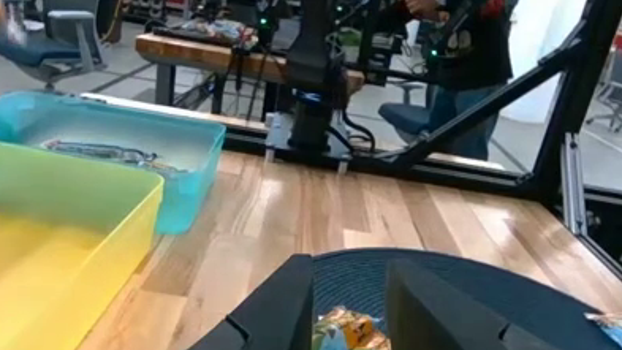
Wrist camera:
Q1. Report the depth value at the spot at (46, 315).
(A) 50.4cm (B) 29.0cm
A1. B

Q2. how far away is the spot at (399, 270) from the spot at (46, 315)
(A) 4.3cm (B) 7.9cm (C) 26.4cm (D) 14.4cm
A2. C

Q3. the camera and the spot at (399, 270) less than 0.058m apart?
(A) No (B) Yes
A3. A

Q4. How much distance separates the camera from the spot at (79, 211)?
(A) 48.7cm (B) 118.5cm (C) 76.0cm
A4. A

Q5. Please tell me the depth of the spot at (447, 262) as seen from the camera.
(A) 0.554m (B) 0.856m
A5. A

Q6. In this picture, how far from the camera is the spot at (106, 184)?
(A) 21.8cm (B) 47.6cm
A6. B

